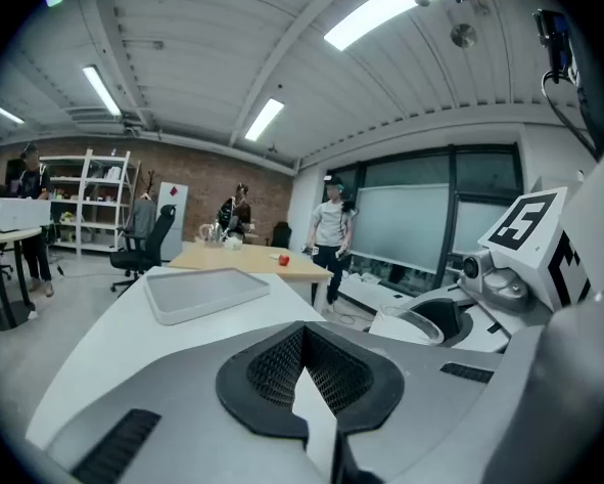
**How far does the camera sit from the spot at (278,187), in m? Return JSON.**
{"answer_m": 4.094}

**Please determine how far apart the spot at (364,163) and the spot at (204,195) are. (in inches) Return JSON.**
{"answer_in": 138.0}

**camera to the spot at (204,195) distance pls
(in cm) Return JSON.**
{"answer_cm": 314.6}

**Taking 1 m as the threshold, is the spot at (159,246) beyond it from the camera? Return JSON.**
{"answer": true}

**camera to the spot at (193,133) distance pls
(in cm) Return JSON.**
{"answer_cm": 271.2}

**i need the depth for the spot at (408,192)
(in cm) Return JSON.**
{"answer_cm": 206.6}

